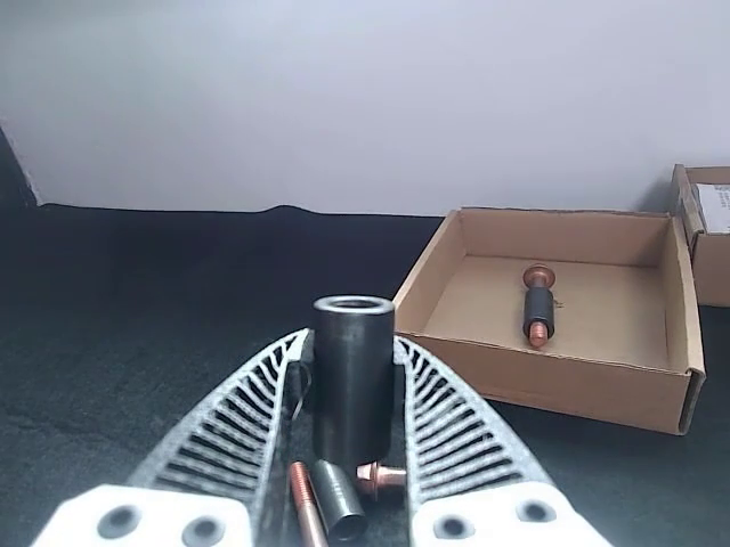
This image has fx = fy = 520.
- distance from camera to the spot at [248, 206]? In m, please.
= 0.613
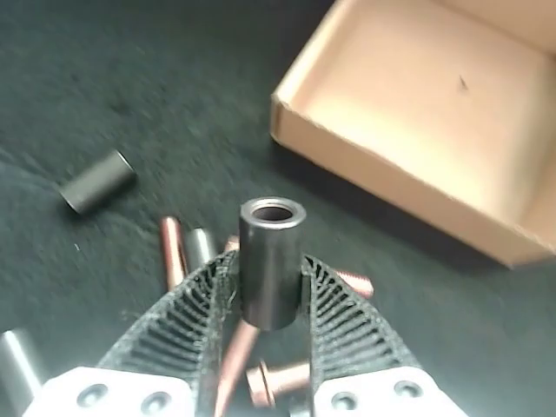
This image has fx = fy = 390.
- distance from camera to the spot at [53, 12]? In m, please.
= 0.273
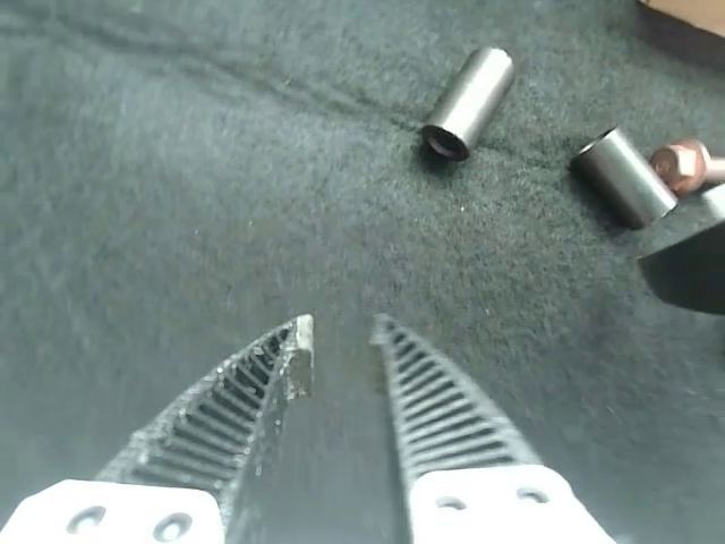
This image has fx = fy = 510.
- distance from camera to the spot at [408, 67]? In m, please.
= 0.178
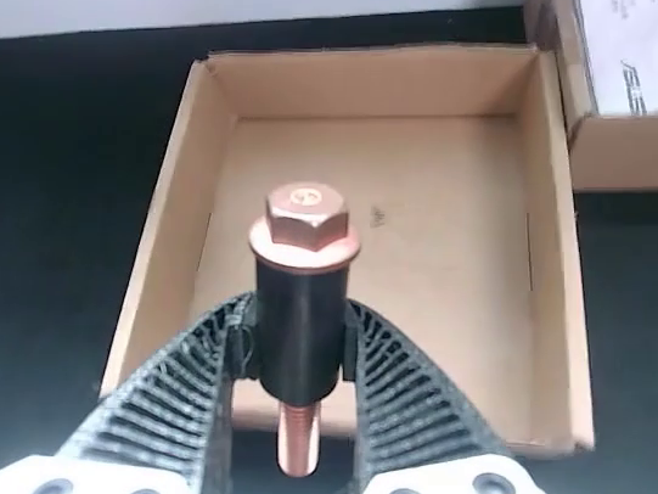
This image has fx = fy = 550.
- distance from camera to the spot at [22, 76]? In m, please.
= 0.366
